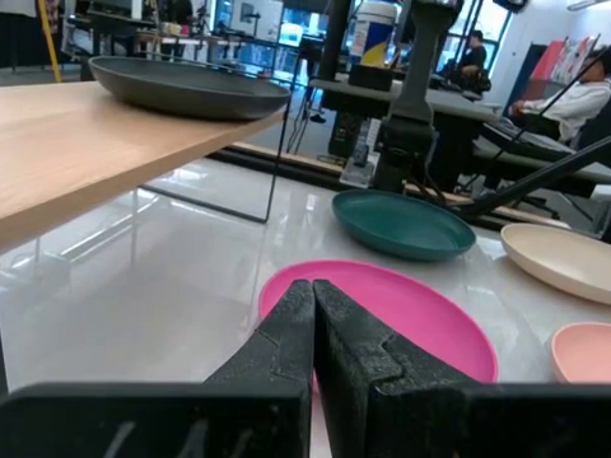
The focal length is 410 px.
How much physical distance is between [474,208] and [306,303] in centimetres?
68.0

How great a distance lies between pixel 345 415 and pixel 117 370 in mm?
263

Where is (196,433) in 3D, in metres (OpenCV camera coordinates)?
(-0.009, 0.017, 0.034)

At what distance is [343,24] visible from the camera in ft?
3.40

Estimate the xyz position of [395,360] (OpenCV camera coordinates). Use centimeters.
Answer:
(1.4, 2.0, 6.5)

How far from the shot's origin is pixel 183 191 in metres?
0.60

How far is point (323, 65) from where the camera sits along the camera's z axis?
3.515 feet

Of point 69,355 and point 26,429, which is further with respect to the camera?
point 69,355

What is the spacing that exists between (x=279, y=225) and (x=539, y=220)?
0.50 metres

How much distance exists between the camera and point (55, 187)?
185mm

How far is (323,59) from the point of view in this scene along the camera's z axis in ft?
3.51

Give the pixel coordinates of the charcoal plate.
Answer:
(185, 87)

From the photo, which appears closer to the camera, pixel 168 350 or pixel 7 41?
pixel 168 350

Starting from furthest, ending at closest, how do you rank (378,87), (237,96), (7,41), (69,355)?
1. (7,41)
2. (378,87)
3. (237,96)
4. (69,355)

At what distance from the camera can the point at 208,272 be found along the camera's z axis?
0.42 m

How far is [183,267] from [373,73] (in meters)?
0.83

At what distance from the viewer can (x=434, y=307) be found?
1.340 feet

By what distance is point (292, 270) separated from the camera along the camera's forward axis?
407 millimetres
